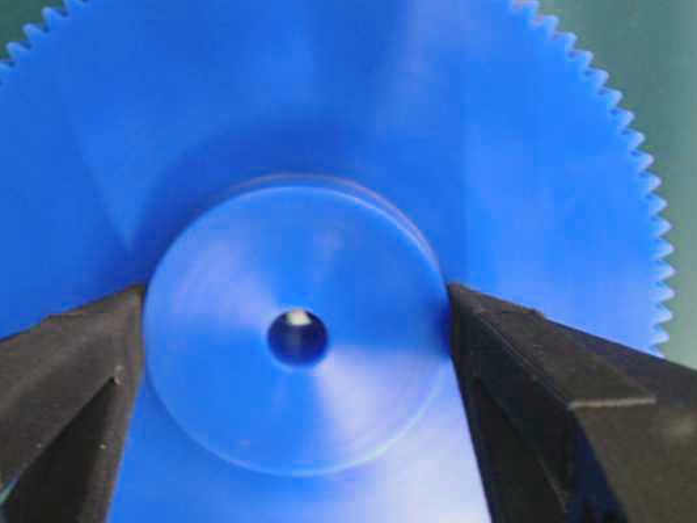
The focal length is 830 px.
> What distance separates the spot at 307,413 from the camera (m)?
~0.166 meters
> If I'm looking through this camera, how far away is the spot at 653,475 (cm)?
~8.9 centimeters
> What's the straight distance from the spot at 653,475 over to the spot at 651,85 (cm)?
~18.8 centimeters
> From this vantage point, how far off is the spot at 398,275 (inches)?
~6.2 inches
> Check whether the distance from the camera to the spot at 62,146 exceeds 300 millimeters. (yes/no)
no
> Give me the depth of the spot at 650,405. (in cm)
~9.9 centimeters
